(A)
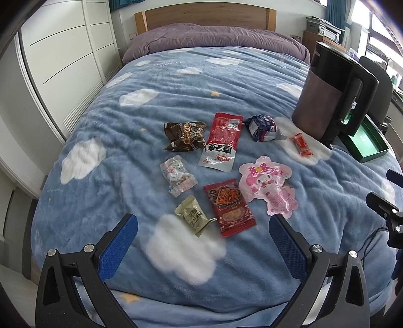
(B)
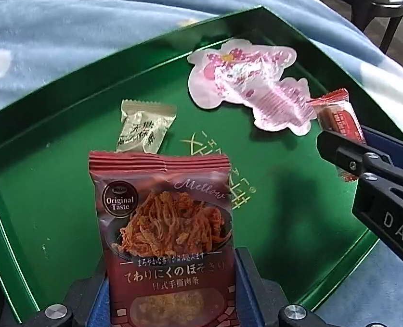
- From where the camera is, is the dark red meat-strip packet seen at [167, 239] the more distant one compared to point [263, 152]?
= Nope.
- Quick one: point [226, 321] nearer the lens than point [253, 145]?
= Yep.
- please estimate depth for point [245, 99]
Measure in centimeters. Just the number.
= 23.4
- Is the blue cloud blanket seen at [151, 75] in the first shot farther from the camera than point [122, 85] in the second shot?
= Yep.
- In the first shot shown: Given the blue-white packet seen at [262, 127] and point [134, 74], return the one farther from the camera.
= point [134, 74]
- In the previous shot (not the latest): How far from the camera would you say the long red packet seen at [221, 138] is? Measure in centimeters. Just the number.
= 30.3
